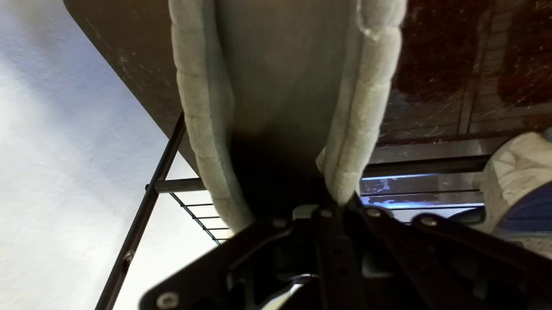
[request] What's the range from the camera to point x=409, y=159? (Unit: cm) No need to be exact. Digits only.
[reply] 51
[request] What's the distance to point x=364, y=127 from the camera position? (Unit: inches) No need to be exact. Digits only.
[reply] 5
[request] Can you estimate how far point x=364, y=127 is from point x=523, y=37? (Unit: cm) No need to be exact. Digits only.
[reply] 32
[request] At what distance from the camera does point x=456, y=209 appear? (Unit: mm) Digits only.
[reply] 594
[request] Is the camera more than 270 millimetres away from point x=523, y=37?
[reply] yes
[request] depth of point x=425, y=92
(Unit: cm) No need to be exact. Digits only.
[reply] 41
